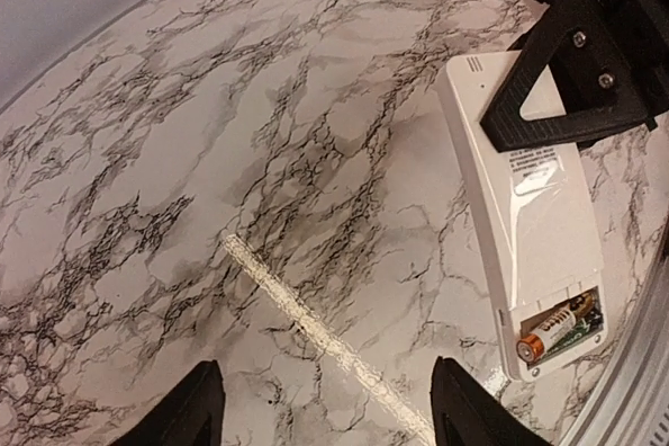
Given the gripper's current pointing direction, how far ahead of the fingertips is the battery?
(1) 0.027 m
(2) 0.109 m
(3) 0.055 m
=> (1)
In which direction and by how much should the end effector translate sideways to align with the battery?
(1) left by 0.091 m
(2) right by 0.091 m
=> (2)
